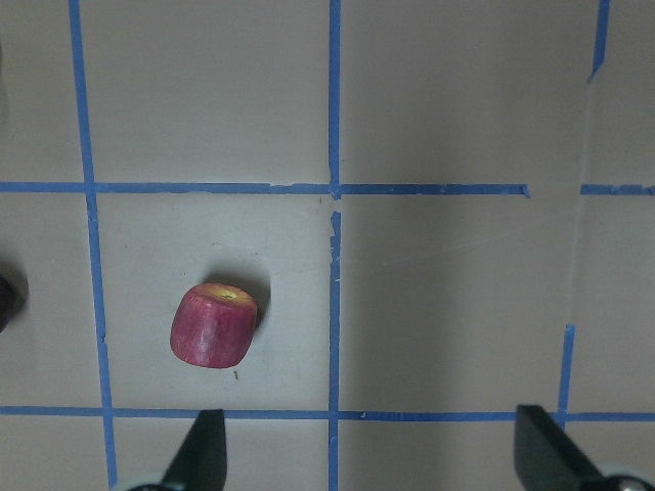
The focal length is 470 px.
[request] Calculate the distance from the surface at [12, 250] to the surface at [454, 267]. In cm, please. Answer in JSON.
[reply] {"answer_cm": 44.0}
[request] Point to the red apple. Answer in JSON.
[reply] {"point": [213, 325]}
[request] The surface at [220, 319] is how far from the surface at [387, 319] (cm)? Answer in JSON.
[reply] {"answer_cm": 16.8}
